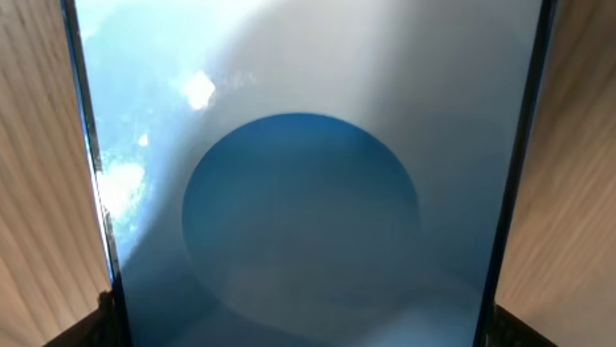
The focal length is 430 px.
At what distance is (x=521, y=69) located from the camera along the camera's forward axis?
0.074m

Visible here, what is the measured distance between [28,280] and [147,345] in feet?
0.458

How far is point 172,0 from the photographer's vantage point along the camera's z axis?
0.232 feet

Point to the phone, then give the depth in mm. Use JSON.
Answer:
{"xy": [301, 180], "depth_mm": 81}

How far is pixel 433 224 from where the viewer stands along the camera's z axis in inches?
3.28

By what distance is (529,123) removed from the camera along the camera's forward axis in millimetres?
79

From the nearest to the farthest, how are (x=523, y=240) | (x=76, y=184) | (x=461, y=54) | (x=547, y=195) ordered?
(x=461, y=54) → (x=76, y=184) → (x=547, y=195) → (x=523, y=240)

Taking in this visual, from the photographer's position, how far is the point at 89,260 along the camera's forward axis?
0.632 ft

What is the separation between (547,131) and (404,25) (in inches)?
5.23

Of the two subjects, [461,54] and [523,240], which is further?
[523,240]

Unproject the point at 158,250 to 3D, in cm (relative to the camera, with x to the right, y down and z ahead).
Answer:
(-3.0, 1.6, 8.6)

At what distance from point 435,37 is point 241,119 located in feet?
0.118

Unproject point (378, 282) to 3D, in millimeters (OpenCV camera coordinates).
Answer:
(14, 22, 87)

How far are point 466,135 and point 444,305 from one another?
0.115 feet

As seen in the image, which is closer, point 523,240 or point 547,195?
point 547,195

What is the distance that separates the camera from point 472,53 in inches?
2.90

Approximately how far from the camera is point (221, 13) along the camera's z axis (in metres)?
0.071

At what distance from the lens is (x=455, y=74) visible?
7.5 cm
